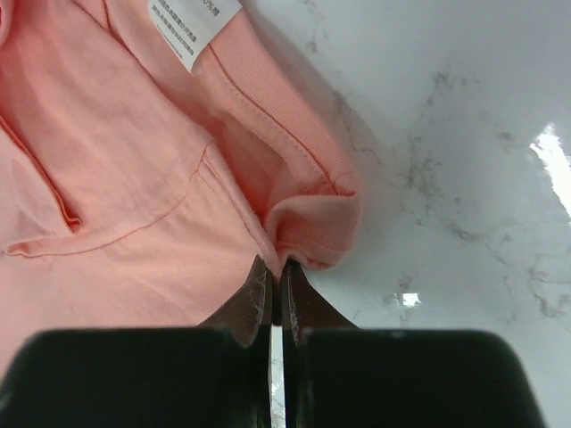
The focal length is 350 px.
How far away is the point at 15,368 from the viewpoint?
3.3 cm

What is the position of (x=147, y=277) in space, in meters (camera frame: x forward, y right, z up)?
(0.203, -0.080, -0.037)

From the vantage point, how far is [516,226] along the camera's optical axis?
0.349 ft

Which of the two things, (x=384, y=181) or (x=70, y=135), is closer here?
(x=384, y=181)

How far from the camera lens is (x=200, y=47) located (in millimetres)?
129

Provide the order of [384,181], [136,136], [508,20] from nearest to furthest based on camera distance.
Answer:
[508,20] < [384,181] < [136,136]

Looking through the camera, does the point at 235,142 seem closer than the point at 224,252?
Yes

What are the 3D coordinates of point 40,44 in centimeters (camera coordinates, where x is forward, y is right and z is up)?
(17.3, -12.2, 8.6)

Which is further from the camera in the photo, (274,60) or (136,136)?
(136,136)

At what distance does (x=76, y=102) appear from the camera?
0.17 m

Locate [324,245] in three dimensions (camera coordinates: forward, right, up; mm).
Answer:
(136, 16, -12)

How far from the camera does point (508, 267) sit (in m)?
0.11

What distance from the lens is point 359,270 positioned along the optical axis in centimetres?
13.9

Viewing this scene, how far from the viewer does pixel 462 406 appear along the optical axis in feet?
0.10

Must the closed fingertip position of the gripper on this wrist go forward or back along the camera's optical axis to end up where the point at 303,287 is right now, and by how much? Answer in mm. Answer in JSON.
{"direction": "back", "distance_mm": 44}

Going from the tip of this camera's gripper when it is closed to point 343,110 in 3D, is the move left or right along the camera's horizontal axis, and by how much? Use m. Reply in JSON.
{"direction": "right", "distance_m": 0.022}

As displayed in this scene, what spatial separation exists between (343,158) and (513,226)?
2.27 inches

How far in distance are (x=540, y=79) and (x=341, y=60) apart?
56mm

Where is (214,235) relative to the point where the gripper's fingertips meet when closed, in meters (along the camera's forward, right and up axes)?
(0.015, -0.031, 0.011)

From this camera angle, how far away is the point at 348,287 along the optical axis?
0.474 ft

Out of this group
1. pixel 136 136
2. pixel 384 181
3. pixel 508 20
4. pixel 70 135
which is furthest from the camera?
pixel 70 135

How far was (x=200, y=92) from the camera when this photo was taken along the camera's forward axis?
0.14m

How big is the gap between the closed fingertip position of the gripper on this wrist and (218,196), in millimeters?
40

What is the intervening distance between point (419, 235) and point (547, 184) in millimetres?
40

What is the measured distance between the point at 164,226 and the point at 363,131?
11.1 cm

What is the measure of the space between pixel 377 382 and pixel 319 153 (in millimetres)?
101

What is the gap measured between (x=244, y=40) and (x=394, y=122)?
0.199ft
